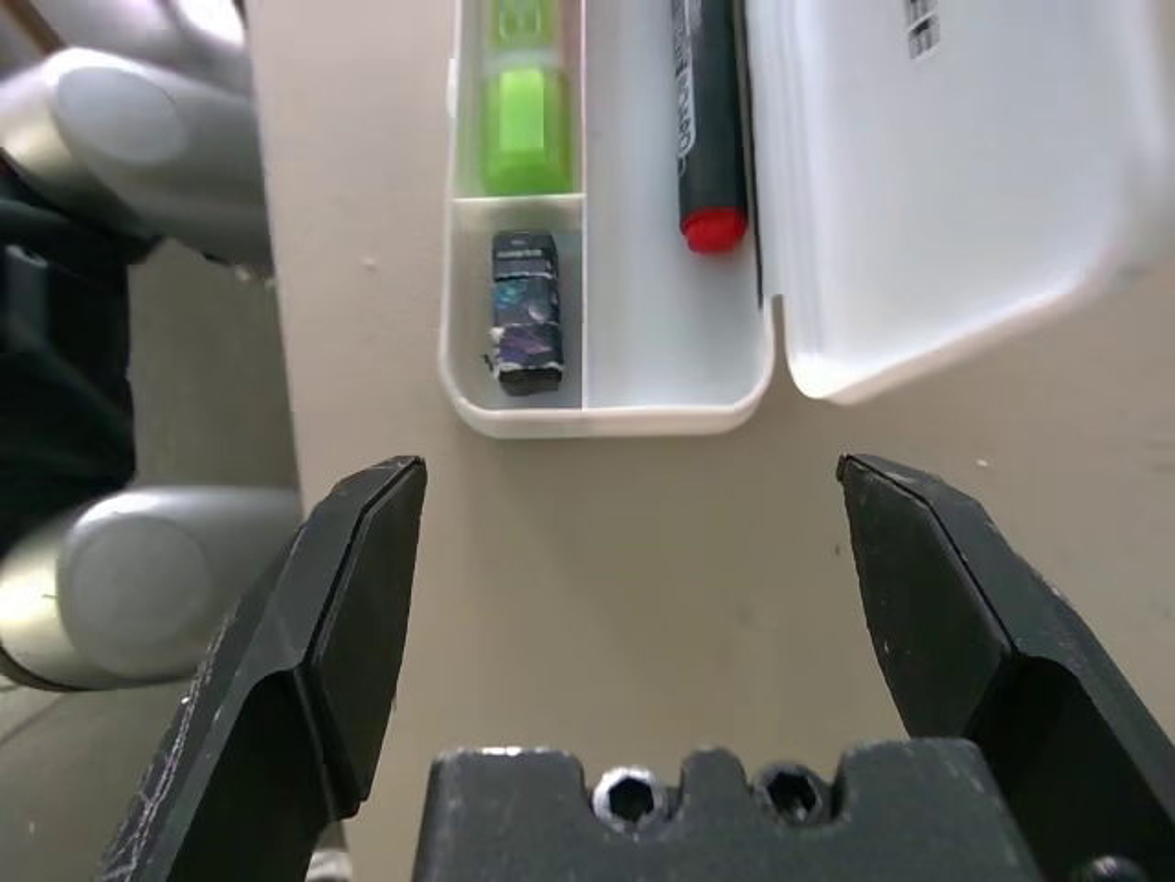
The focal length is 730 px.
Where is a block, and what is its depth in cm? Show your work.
Location: (525, 309)
Endpoints: (526, 232), (526, 394)
Apparent size = 394 − 232 = 162 px
Real size ≈ 4.4 cm
Distance from the camera = focal length × real size / apparent size = 730 × 4.4 / 162 = 19.8 cm
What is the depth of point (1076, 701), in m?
0.073
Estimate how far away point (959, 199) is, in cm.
14.1
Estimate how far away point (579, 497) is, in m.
0.192
